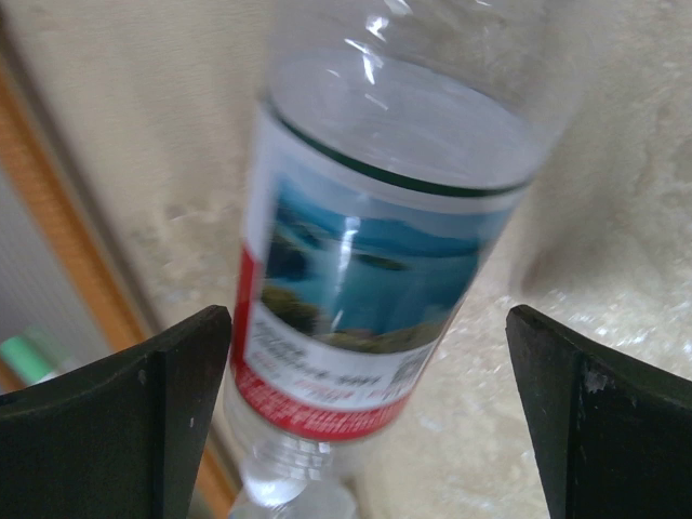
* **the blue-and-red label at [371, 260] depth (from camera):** 10.8 centimeters
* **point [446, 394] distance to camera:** 19.2 centimeters
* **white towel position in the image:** white towel not visible
